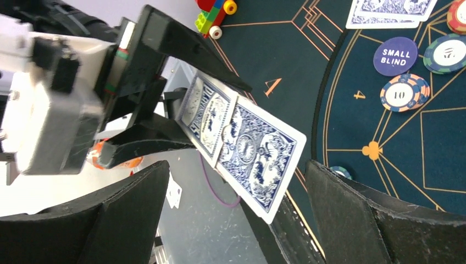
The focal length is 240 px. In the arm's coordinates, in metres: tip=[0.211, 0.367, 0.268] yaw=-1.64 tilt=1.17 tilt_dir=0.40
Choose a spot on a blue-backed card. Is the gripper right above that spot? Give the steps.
Blue-backed card: pixel (262, 147)
Going straight down, the gripper lands at: (257, 176)
Offset right in the picture ≈ 0.007 m
Offset up in the picture ≈ 0.020 m
Picture right, in the arm's axes = (cos(yaw), sin(yaw)) = (cos(-1.64), sin(-1.64)) = (-0.069, -0.998)
Picture up, in the arm's axes = (-sin(yaw), cos(yaw)) = (0.998, -0.069)
Move = offset right · picture right + offset up · picture up = 0.007 · (-0.069, -0.998) + 0.020 · (0.998, -0.069) = (0.019, -0.008) m
Target = tip + move = (0.211, 0.367) + (0.019, -0.008) = (0.230, 0.359) m
Length of the move = √(0.019² + (-0.008)²) = 0.021 m
Lined up (within 0.02 m)? 0.021 ≥ 0.02, so no
